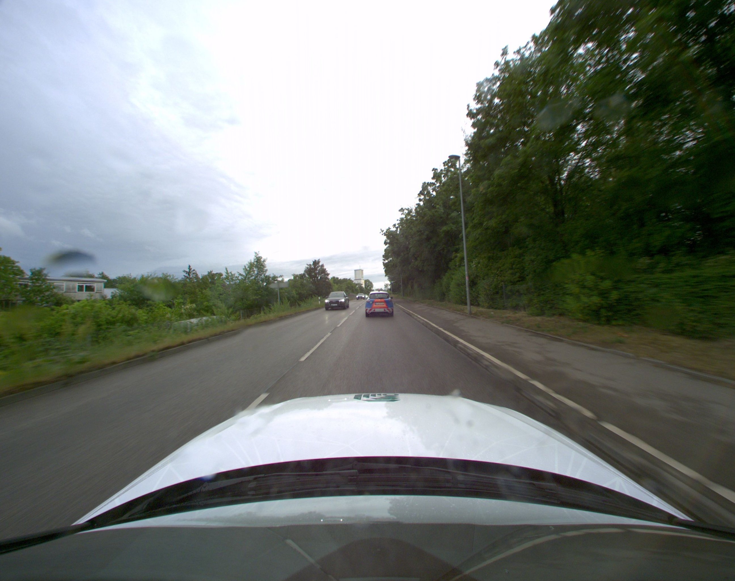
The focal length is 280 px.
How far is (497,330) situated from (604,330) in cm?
256

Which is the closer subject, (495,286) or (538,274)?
(538,274)

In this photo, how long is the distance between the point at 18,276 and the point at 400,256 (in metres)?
61.7

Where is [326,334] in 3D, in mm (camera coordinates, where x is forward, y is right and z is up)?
(9688, -1615, -1593)

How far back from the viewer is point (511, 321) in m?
9.64

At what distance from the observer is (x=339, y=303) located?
2502cm

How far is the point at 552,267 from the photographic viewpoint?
407 inches

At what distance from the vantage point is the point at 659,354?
15.4 feet

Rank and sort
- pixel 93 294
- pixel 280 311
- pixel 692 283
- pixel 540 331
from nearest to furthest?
pixel 692 283 < pixel 540 331 < pixel 280 311 < pixel 93 294

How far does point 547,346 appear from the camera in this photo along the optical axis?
611 centimetres

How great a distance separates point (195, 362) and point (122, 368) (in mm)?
1356

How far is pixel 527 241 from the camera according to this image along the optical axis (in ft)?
40.0

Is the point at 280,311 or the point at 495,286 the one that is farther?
the point at 280,311

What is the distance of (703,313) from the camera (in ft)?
17.7

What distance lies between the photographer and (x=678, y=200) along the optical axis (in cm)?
734

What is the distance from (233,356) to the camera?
684 cm

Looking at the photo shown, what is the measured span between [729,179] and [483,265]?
1144cm

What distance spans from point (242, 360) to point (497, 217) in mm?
9915

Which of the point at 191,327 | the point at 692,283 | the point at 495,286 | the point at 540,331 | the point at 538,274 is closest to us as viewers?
the point at 692,283

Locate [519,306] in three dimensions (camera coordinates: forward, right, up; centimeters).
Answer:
(1247, 668, -80)

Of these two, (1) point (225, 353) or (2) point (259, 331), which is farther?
(2) point (259, 331)

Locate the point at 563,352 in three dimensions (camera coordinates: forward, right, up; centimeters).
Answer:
(556, 385, -127)

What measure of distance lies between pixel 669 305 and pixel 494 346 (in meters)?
3.53
